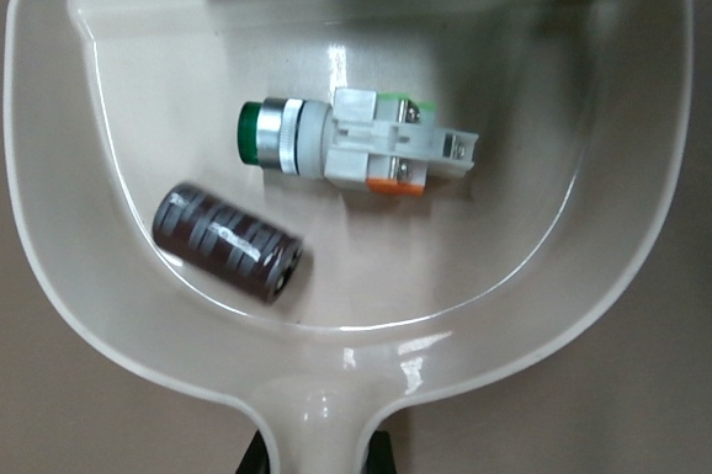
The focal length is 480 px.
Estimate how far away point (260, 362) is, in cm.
18.2
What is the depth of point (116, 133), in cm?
21.0
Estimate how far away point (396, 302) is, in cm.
20.2
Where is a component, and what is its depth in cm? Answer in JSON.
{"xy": [360, 143], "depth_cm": 18.0}
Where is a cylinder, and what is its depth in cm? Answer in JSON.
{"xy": [227, 241], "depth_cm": 19.1}
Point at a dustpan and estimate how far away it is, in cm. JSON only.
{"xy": [531, 278], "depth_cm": 19.0}
